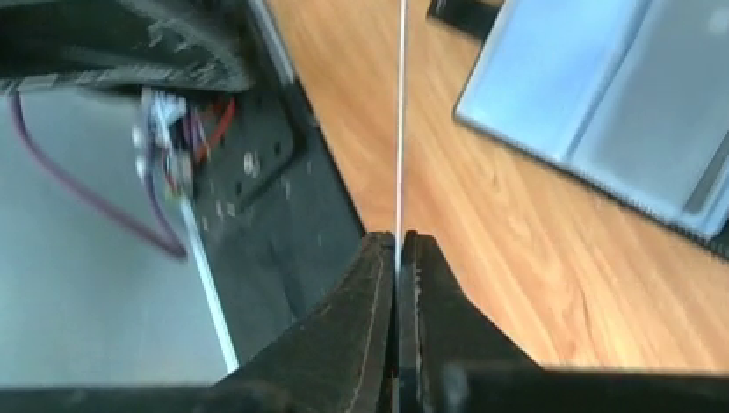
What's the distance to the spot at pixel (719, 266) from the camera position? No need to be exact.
It's about 29 cm away.
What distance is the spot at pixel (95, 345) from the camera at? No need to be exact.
Around 58 cm.
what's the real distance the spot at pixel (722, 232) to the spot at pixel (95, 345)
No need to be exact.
That's roughly 46 cm.
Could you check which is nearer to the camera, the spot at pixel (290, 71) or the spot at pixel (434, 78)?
It looks like the spot at pixel (434, 78) is nearer.
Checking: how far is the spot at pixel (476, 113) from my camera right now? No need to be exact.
Approximately 36 cm.
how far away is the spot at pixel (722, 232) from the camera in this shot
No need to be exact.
I'd say 28 cm.
